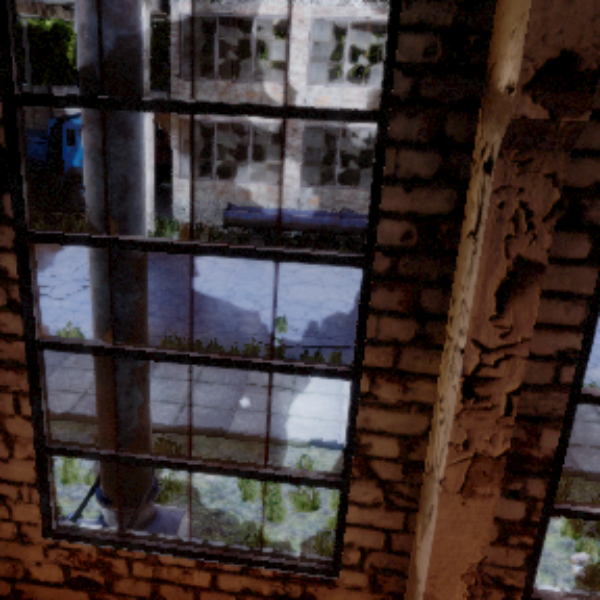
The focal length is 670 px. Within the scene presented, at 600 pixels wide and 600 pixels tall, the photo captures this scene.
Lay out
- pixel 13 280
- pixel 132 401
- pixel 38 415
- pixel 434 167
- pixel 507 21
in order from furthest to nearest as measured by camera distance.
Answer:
pixel 132 401 > pixel 38 415 > pixel 13 280 > pixel 434 167 > pixel 507 21

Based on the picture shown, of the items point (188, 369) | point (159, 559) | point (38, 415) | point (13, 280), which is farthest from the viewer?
point (188, 369)

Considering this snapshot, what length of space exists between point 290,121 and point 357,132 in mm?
25392

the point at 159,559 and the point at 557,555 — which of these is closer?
the point at 159,559

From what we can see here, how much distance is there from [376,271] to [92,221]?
9.34 feet

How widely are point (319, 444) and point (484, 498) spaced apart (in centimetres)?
687

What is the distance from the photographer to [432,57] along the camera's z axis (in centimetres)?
463

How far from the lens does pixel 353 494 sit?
5833 millimetres

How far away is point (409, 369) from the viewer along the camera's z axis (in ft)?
17.7

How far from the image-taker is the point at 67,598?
6.53m

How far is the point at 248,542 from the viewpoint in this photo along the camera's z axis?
29.0ft

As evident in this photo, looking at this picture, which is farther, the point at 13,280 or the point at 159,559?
the point at 159,559

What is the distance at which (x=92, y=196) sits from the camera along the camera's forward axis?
20.3ft

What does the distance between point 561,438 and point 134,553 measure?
157 inches

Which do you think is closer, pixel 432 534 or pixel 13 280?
pixel 432 534

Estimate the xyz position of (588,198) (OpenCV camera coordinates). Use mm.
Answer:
(1994, -699, 4863)

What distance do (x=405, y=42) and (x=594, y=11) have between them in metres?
1.34

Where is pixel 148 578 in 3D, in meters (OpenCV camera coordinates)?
(-1.50, 2.73, 6.35)

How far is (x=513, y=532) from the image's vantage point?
5.82 metres

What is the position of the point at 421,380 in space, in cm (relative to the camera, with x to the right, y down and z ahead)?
(95, 65, 542)

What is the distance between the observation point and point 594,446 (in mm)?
12266

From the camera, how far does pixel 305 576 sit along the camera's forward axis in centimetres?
617

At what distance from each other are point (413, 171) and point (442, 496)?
92.1 inches
